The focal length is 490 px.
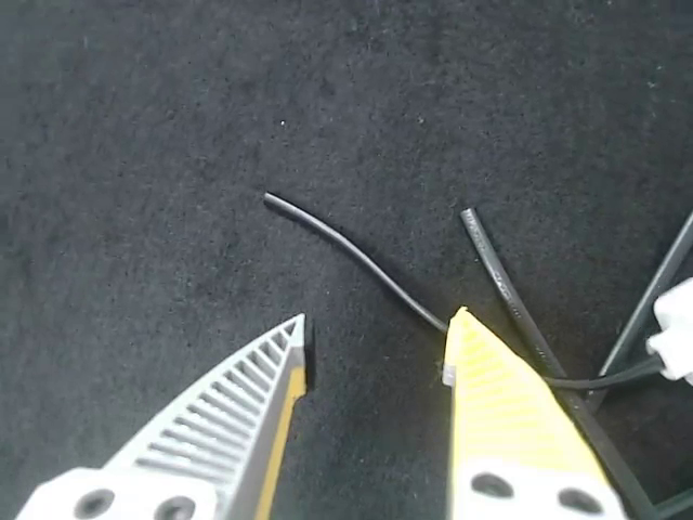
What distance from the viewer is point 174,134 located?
167mm

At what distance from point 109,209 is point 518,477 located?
0.148 meters

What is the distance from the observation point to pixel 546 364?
148 mm

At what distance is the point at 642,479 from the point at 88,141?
20.5cm

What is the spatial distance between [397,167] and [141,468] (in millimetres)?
112

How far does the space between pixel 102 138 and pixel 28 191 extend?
0.032 metres

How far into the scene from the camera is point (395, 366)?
0.153m

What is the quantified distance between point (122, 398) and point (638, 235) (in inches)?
6.67

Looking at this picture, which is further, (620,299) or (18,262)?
(18,262)

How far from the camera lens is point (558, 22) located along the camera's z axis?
0.156 m

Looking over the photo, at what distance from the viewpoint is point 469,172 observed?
155 millimetres

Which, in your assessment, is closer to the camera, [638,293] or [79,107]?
[638,293]

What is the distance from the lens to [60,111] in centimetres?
17.2

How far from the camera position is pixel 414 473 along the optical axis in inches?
5.89

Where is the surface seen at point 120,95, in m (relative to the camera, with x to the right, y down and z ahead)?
(-0.073, -0.054, 0.170)

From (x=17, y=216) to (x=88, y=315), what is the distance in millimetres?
44

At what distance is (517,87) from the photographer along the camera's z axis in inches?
6.13

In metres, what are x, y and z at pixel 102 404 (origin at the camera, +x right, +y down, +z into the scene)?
(-0.076, 0.049, 0.162)

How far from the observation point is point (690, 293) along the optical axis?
0.134 meters

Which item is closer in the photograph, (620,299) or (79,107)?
(620,299)

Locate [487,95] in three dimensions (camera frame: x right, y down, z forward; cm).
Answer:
(4.9, -5.0, 15.6)
